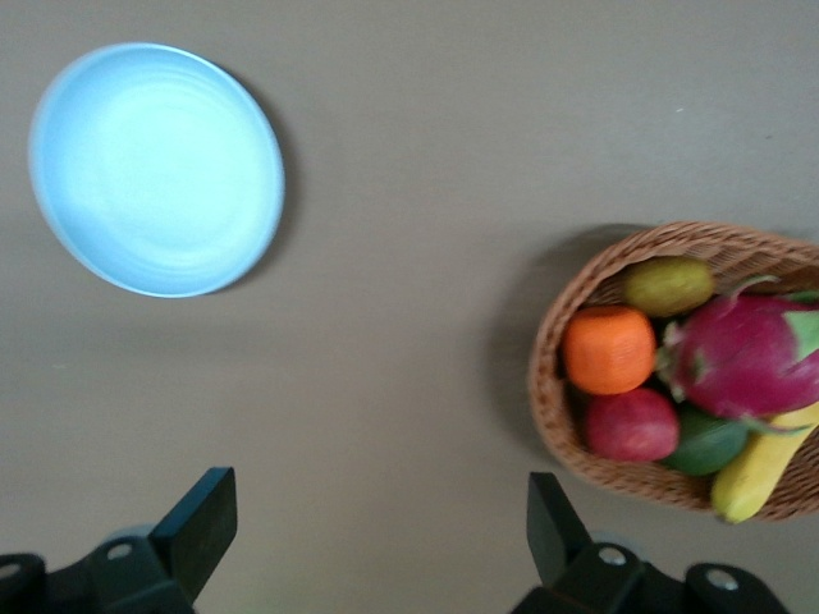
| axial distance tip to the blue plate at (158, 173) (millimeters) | 268 |
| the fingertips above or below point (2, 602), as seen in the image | above |
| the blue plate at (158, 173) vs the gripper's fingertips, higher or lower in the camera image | higher |
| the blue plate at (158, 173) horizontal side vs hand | left |
